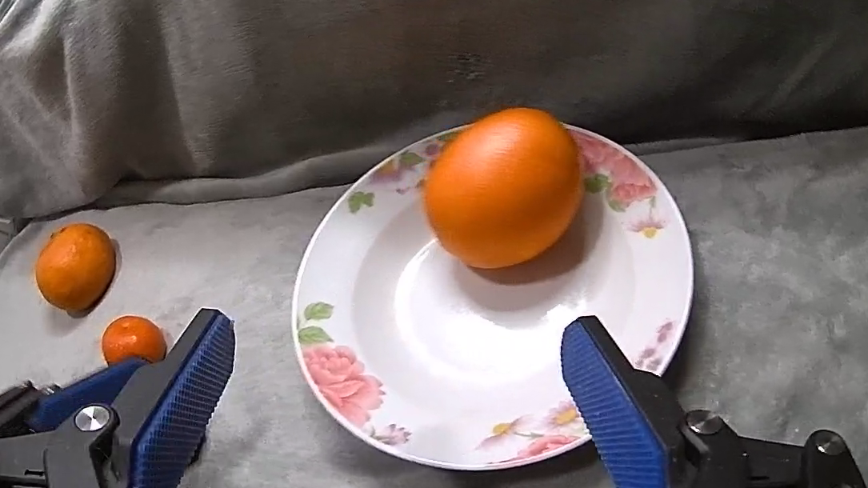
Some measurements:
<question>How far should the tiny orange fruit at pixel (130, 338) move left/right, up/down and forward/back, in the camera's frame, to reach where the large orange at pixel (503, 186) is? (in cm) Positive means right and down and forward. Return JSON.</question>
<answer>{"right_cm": 19.8, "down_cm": -8.9, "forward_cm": -5.7}</answer>
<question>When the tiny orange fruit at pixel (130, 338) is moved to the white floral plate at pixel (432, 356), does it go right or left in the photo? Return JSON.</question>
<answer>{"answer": "right"}</answer>
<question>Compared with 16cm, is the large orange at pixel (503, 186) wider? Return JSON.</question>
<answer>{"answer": false}</answer>
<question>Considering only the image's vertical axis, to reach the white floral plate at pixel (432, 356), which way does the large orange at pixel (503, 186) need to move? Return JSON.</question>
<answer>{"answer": "down"}</answer>
